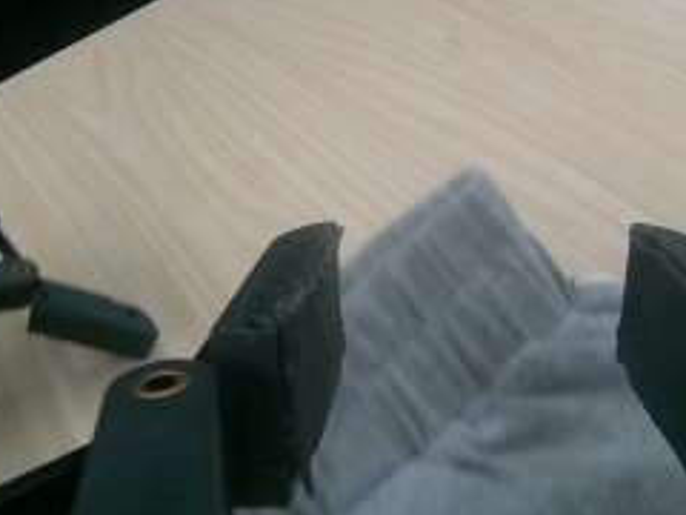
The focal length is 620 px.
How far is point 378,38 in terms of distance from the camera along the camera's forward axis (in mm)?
318

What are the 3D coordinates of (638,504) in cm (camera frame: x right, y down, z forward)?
(8.2, 6.9, 16.6)

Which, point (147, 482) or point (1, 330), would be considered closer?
point (147, 482)

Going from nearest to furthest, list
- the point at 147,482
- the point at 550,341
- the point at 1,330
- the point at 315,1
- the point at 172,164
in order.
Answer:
the point at 147,482
the point at 550,341
the point at 1,330
the point at 172,164
the point at 315,1

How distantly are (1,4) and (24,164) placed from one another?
8.86 inches

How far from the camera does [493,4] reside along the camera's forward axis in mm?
313

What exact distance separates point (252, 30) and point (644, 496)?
11.80 inches

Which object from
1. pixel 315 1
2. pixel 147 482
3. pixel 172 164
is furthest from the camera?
pixel 315 1

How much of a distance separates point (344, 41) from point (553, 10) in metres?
0.109

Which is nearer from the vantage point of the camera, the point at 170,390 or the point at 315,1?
the point at 170,390

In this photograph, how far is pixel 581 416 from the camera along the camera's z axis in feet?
0.597

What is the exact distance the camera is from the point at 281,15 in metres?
0.352

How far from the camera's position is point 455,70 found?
0.952 ft

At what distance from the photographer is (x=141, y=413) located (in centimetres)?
6.6

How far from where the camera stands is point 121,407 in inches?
2.64

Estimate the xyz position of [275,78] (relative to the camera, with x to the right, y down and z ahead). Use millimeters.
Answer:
(-33, -91, 319)

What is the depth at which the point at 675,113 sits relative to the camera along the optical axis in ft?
0.791

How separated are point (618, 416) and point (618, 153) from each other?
0.111 metres

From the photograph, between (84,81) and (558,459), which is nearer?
(558,459)

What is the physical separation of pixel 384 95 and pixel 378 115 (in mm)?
14

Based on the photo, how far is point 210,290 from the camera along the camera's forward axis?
0.823 feet

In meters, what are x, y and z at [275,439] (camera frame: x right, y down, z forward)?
(-0.007, 0.021, 0.075)

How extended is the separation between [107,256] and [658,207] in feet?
0.734
